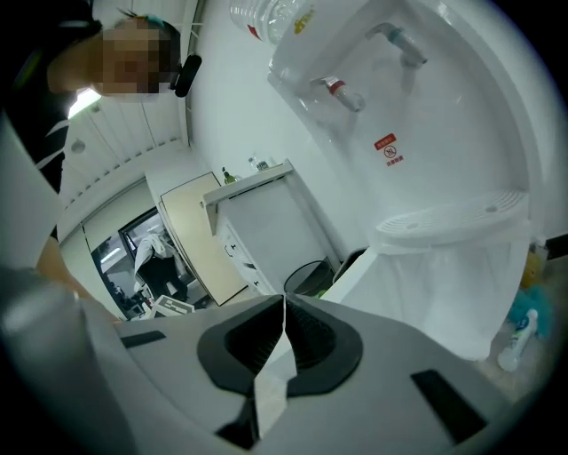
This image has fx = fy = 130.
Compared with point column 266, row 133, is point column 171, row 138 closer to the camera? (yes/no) No
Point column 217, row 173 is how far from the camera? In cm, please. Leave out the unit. 171.8
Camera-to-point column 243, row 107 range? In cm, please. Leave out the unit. 72.3
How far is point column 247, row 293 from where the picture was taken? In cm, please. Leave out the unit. 150.2
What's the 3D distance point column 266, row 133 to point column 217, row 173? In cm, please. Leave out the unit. 131.3
